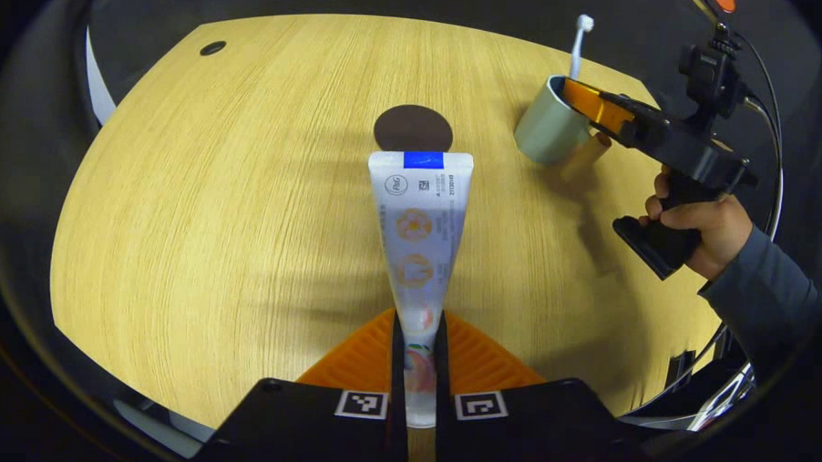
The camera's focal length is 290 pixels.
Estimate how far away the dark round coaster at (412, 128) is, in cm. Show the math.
Physical size ≈ 8.5 cm
Edge pixels: (373, 128), (451, 128)
Apparent size = 451 - 373 = 78 px
Depth = focal length * physical size / apparent size = 290 * 8.5 / 78 = 31.6 cm
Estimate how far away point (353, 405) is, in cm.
6.1
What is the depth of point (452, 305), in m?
0.228
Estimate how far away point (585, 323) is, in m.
0.234
